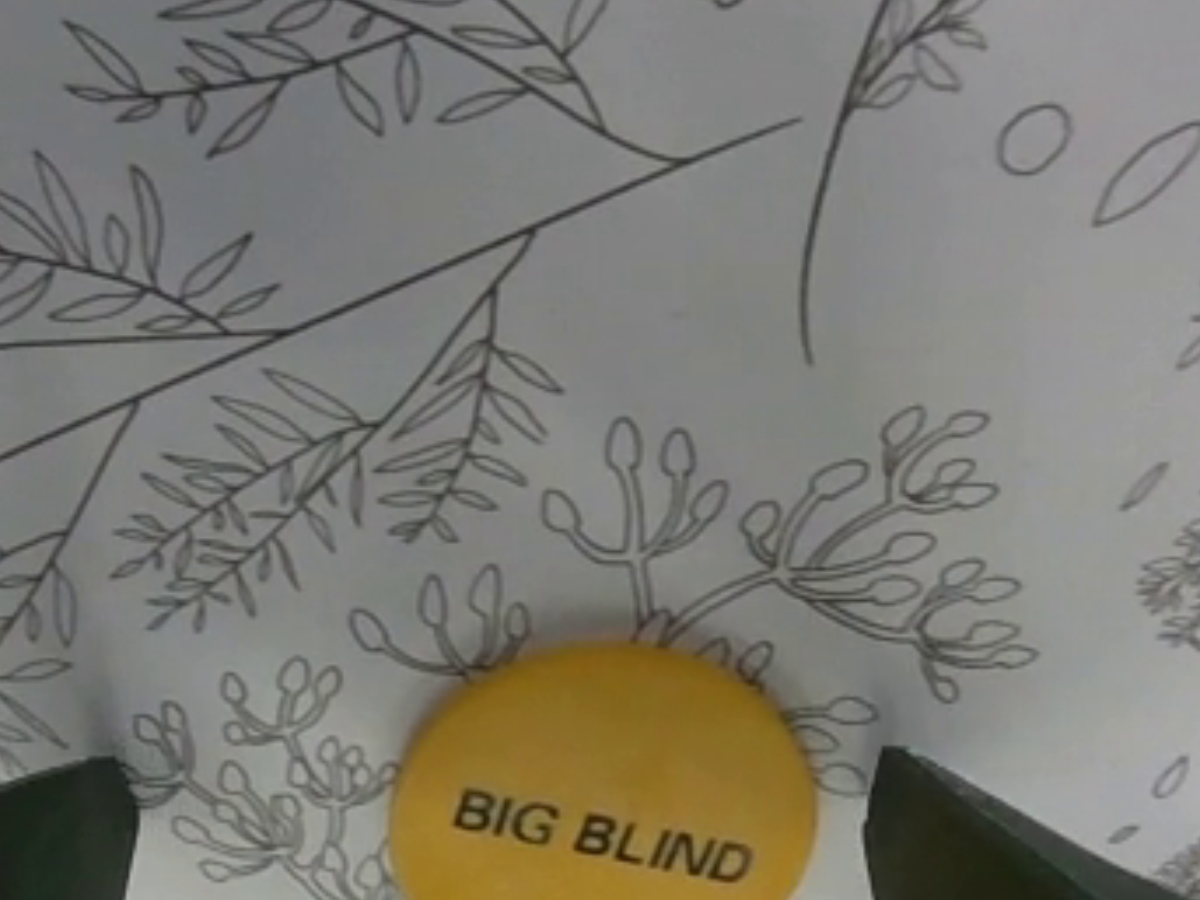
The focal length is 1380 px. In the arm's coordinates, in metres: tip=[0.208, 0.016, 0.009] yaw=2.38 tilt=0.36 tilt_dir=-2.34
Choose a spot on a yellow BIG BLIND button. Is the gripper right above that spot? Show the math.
Yellow BIG BLIND button: at (603, 814)
Going straight down, the gripper lands at: (492, 789)
Error right in the picture: about 0.011 m
Error up in the picture: about -0.003 m
Picture right, in the arm's axes = (cos(yaw), sin(yaw)) = (cos(2.38), sin(2.38)) = (-0.724, 0.690)
Picture up, in the arm's axes = (-sin(yaw), cos(yaw)) = (-0.690, -0.724)
Move = error right * picture right + error up * picture up = 0.011 * (-0.724, 0.690) + (-0.003) * (-0.690, -0.724) = (-0.006, 0.010) m
New position = tip + move = (0.208, 0.016) + (-0.006, 0.010) = (0.202, 0.026) m
Length of the move = sqrt((-0.006)^2 + 0.010^2) = 0.012 m
Lined up (within 0.02 m)? 0.012 < 0.02, so yes
